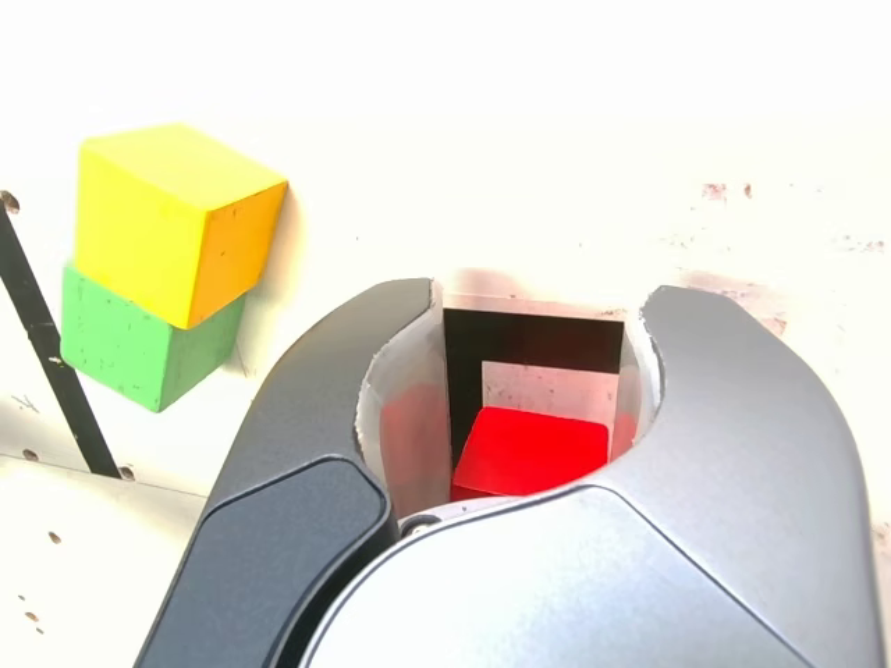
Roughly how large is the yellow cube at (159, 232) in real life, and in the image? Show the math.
Physical span ≈ 5.4 cm
Endpoints: (125, 297), (210, 138)
Apparent span = sqrt((210 - 125)^2 + (297 - 138)^2) = 180 px
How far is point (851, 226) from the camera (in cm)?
13.3
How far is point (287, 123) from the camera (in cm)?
16.2
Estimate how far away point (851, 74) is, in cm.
12.0
